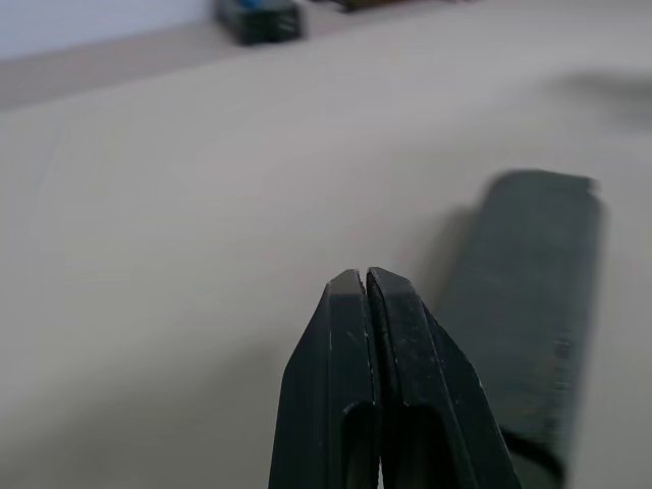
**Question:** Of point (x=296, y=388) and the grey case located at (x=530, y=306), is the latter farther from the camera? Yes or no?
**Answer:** yes

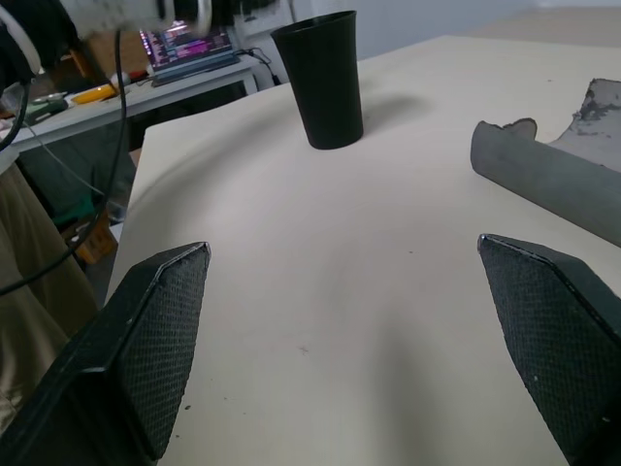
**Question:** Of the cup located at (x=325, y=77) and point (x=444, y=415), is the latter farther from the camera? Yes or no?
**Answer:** no

